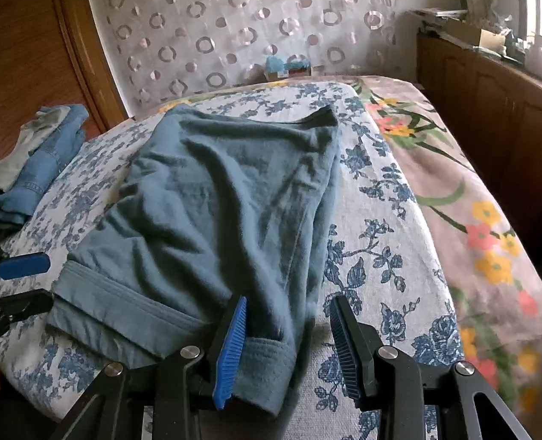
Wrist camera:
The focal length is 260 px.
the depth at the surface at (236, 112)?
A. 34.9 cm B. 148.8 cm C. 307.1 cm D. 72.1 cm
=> A
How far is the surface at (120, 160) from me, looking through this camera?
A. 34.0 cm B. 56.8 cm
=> A
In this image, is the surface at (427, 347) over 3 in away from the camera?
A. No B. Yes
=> B
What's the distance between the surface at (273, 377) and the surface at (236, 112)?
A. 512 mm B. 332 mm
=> B
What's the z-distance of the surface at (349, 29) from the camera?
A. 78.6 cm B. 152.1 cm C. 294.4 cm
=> B
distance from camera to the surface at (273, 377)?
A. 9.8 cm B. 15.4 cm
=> A
